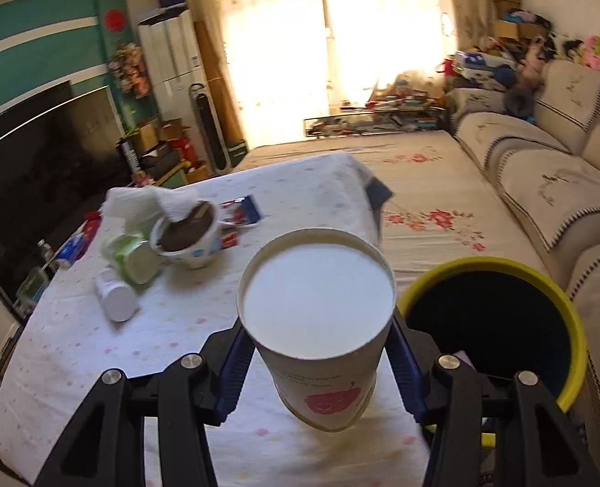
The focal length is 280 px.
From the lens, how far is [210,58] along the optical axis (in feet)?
7.657

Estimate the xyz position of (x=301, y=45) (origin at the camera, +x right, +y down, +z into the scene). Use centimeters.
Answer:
(-1.6, -191.5, 223.4)

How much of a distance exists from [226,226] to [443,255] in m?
0.882

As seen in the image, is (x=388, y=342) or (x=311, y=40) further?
(x=311, y=40)

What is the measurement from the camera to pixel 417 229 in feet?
3.726

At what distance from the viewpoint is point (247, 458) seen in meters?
0.153

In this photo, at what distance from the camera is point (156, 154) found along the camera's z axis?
1.953 meters

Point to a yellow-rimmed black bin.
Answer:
[567,308]

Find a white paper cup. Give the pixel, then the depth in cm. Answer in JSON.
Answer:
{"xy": [320, 301], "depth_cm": 9.0}

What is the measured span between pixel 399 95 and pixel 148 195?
2600 mm

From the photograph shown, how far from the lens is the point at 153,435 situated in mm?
171

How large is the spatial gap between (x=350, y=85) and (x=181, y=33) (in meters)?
1.755

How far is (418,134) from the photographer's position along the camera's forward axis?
207.0 centimetres

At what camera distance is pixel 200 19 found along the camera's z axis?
205.6 cm

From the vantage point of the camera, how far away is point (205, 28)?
215.9 cm

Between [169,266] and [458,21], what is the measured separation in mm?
2980

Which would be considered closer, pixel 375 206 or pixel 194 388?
pixel 194 388

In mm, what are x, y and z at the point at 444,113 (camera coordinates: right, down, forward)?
(1257, -1154, 2047)
